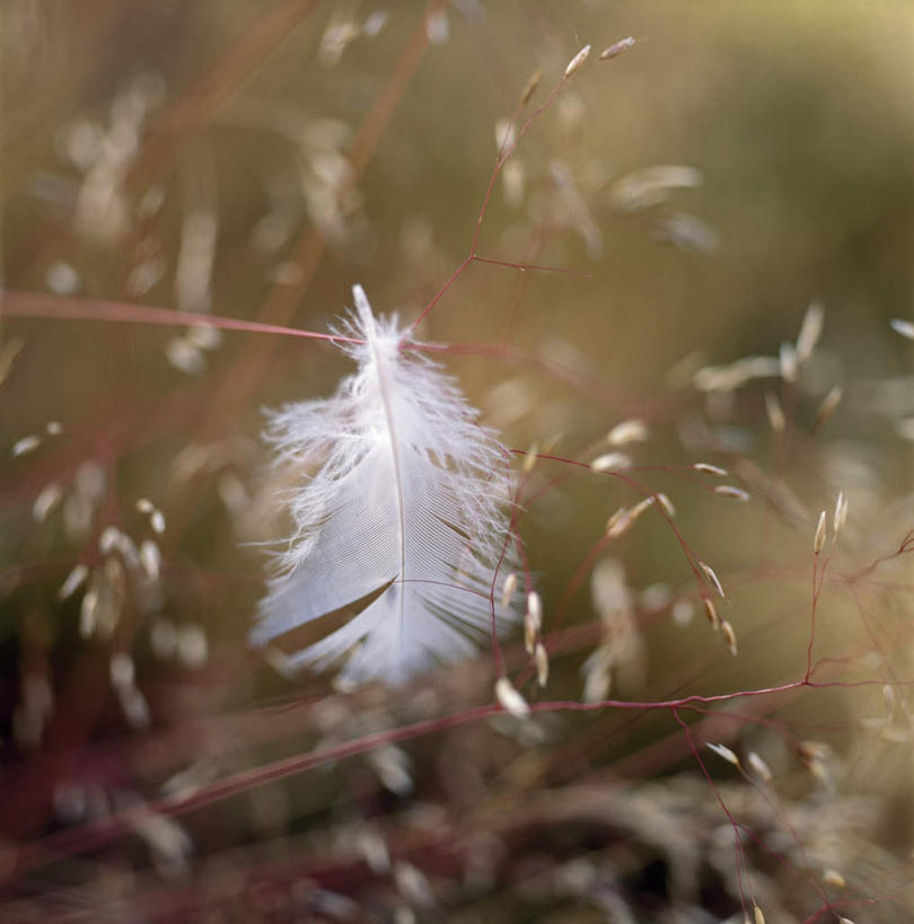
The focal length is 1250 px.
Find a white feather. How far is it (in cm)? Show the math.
Location: (390, 516)
Edges: (363, 292), (390, 682)
Size in the image = √((390 - 363)² + (682 - 292)²) = 391 px
Real size ≈ 3.6 cm
Distance from the camera = focal length × real size / size in the image = 1250 × 3.6 / 391 = 11.5 cm
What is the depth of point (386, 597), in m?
0.121
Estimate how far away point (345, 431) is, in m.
0.116
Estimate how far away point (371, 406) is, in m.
0.113
